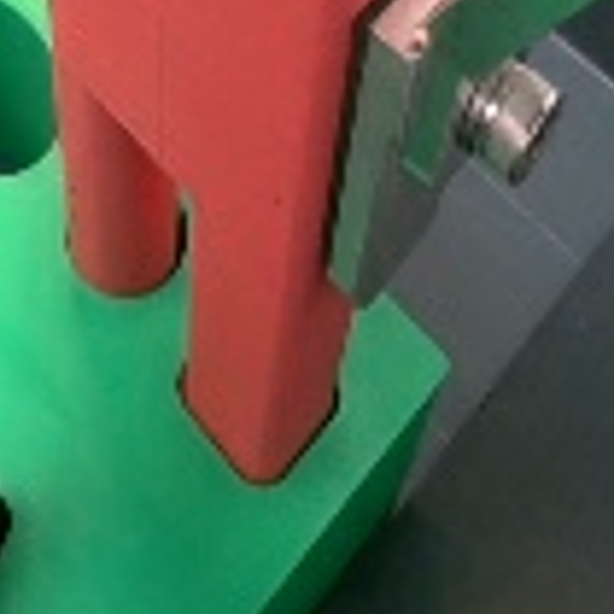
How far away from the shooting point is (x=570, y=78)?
0.997 ft

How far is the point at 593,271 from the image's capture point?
0.876 ft

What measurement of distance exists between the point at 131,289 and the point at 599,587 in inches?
3.86

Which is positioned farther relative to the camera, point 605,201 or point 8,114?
point 605,201

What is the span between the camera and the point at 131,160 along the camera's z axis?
167mm

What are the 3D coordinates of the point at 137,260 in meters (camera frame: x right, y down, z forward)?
(-0.034, -0.007, 0.182)

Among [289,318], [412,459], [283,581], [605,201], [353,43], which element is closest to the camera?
[353,43]

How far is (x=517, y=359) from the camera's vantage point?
10.00 inches

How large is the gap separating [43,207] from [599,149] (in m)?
0.177

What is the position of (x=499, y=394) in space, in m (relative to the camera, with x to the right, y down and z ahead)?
(0.049, 0.017, 0.246)

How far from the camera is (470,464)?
22.9cm

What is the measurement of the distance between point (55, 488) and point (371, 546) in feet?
0.281

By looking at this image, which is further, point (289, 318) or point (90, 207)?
point (90, 207)

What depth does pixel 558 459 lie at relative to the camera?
0.215 meters

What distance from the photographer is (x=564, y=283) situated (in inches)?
10.61

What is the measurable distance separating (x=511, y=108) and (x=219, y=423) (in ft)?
0.264

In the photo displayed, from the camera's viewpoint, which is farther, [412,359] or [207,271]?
[412,359]

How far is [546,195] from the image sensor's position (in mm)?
282

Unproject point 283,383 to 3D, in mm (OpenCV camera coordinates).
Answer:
(-4, 9, 156)

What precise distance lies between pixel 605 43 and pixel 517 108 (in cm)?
21.0

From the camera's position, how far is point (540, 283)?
26.8 cm

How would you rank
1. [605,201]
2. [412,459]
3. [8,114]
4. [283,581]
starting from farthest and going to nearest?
[605,201] → [8,114] → [412,459] → [283,581]

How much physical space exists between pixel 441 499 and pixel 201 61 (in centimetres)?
12.3
